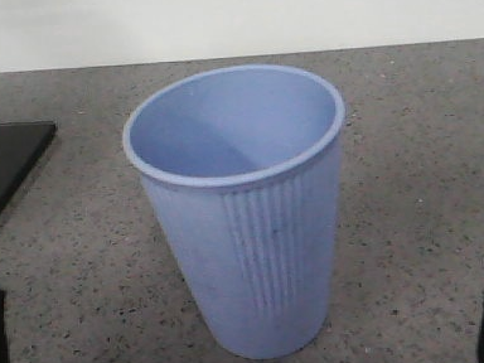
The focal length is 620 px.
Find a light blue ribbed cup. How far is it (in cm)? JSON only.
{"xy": [233, 148], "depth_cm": 27.2}
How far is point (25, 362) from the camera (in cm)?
28.3
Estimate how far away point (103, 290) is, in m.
0.31
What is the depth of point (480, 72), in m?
0.44
